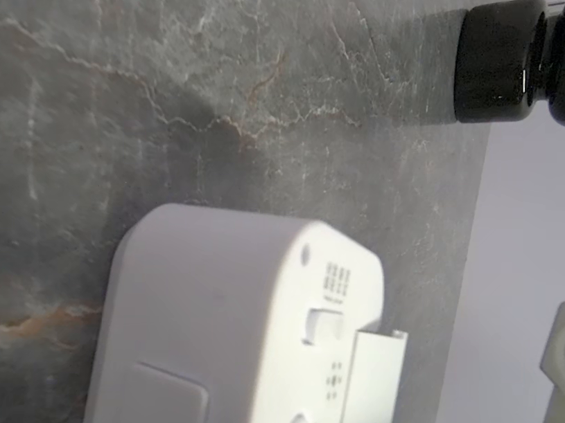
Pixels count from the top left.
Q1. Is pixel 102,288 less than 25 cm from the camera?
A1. yes

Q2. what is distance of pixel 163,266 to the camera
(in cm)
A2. 9.8 cm

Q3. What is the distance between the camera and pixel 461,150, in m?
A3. 0.532 m

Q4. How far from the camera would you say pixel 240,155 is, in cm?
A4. 15.9 cm

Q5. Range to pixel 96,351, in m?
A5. 0.102 m

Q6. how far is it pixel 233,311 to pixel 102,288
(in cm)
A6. 3.8 cm

